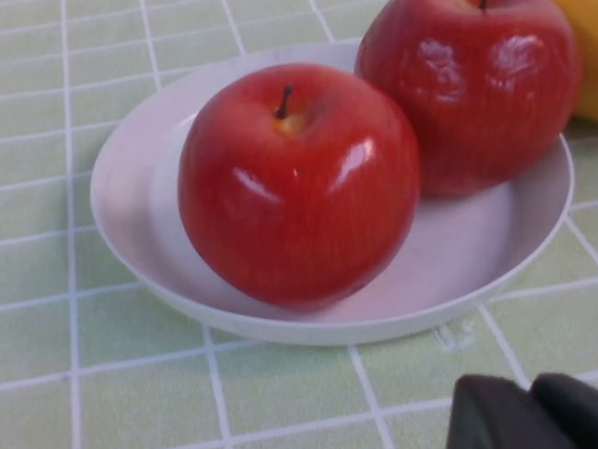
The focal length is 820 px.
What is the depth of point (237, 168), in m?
0.250
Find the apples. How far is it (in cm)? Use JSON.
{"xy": [299, 185], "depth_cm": 24.3}
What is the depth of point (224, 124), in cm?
26.1
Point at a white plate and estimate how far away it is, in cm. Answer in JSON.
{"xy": [138, 185], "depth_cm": 35.6}
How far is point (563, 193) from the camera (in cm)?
30.0
